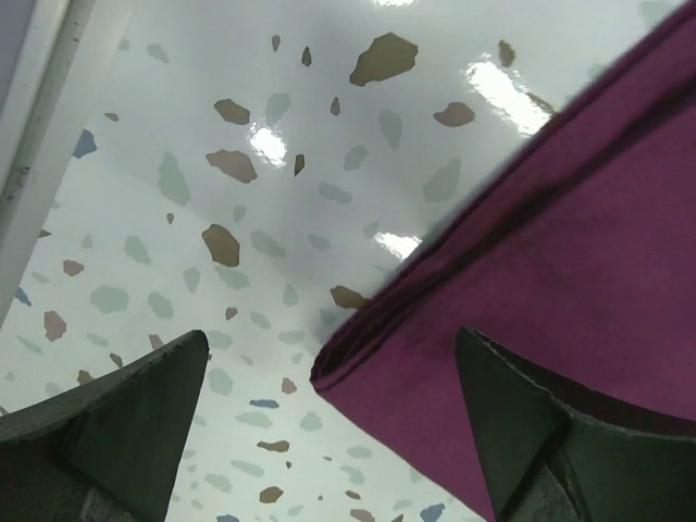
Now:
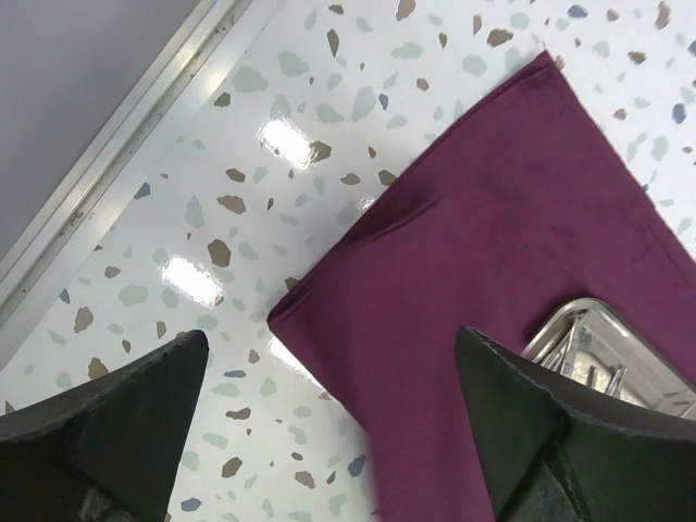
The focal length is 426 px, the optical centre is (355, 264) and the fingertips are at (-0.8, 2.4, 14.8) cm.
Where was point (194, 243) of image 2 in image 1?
[180, 229]
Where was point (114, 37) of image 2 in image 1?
out of view
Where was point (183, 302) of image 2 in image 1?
[179, 312]
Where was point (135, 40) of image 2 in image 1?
out of view
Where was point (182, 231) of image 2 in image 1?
[158, 210]
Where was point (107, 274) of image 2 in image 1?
[67, 270]
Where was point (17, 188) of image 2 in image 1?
out of view
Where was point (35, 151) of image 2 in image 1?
out of view
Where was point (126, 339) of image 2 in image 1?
[115, 353]
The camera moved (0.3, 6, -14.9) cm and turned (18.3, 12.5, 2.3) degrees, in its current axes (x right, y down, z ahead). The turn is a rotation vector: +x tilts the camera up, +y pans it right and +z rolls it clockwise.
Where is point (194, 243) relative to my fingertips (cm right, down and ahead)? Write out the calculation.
Match in image 1: (180, 229)
Lens distortion: small
Corrected for the turn = (180, 229) rotated by (-18.3, -12.5, -2.3) degrees = (52, 383)
Parallax in x = 52 - 194 = -142 px
Pixels from centre = 52 - 355 = -303 px
Depth = (focal length * move right - pixels from centre * move ahead) / parallax = (426 * 0.3 - (-303) * (-14.9)) / (-142) = (127.8 - 4514.7) / (-142) = -4386.9 / (-142) = 30.9 cm
Right of the camera = (x - centre x) * depth / focal length = (194 - 355) * 30.9 / 426 = -11.7 cm
Down from the camera = (y - centre y) * depth / focal length = (243 - 264) * 30.9 / 426 = -1.5 cm
Offset = (right, down, depth) - fingertips = (-11.7, -1.5, 30.9) - (-0.8, 2.4, 14.8) = (-10.9, -3.9, 16.1) cm
Between the fingers? no
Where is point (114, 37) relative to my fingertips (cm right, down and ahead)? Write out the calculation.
Match in image 1: out of view, so can't triangulate
Depth by eye ≈ 25.3 cm
Right of the camera ≈ -14.5 cm
Down from the camera ≈ -13.7 cm
Offset = (right, down, depth) - fingertips = (-14.5, -13.7, 25.3) - (-0.8, 2.4, 14.8) = (-13.7, -16.1, 10.5) cm
Between the fingers? no
